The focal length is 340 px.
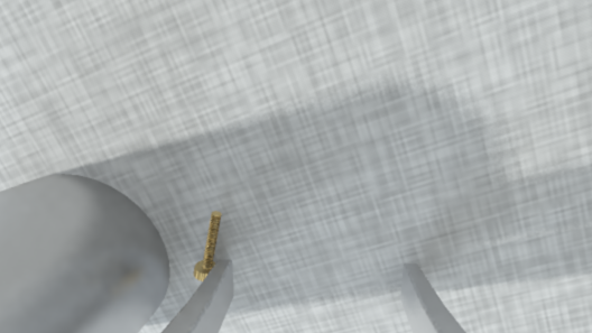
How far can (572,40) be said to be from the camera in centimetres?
10.3

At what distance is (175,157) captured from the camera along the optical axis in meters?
0.136

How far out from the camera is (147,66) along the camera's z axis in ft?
0.418

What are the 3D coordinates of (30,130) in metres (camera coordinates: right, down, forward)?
(-0.103, -0.014, 0.142)

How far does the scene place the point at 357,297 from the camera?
14.1cm

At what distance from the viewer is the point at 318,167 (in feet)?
0.419

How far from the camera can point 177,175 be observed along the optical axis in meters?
0.138

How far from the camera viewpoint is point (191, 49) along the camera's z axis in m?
0.123

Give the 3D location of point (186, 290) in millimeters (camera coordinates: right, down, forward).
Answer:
(-48, 55, 153)

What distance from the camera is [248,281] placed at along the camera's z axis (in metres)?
0.147

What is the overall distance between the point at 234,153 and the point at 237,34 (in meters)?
0.042

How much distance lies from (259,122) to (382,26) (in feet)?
0.176

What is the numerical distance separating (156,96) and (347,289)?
0.348ft

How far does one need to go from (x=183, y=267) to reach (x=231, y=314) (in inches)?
1.18

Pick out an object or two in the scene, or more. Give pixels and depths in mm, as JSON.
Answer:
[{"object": "bolt", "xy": [210, 248], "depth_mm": 137}]
